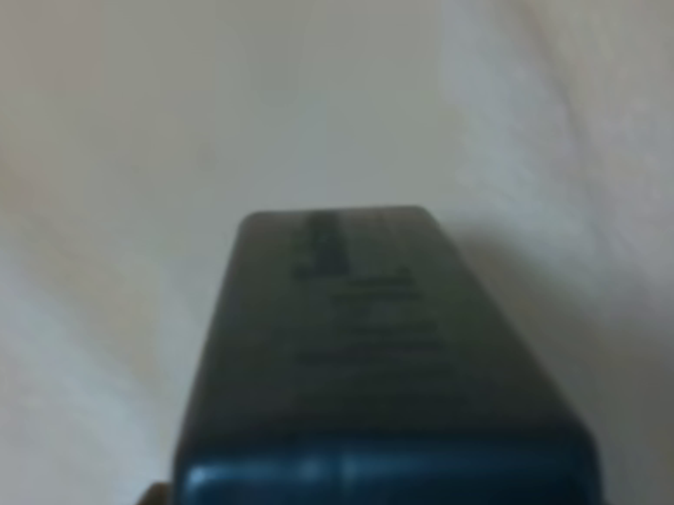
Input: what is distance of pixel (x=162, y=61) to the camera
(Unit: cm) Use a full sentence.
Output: Pixel (x=162, y=61) lies at roughly 22.9 cm from the camera.
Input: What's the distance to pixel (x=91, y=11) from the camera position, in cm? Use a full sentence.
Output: Pixel (x=91, y=11) sits 22.5 cm from the camera.
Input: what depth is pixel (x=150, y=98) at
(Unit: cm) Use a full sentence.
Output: Seen from the camera, pixel (x=150, y=98) lies at a depth of 23.1 cm.
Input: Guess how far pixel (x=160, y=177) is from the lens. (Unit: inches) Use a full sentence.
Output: The estimated depth of pixel (x=160, y=177) from the camera is 9.2 in.
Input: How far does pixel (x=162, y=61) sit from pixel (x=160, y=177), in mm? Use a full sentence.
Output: The real-world distance between pixel (x=160, y=177) and pixel (x=162, y=61) is approximately 25 mm.
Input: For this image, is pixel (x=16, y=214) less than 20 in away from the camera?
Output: Yes.
